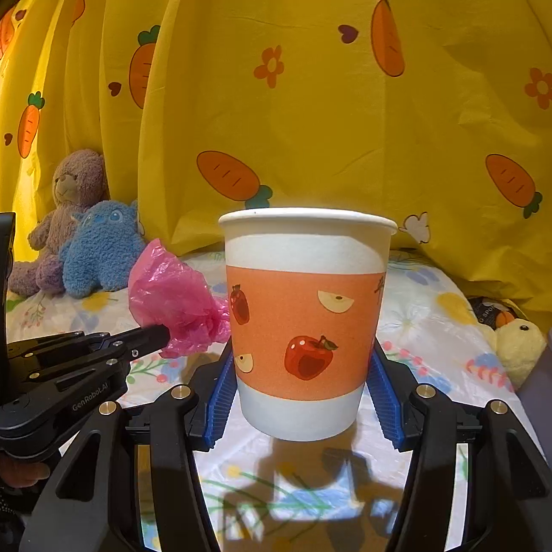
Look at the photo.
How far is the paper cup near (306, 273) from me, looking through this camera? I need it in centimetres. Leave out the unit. 7.3
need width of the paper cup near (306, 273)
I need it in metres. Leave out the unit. 0.051
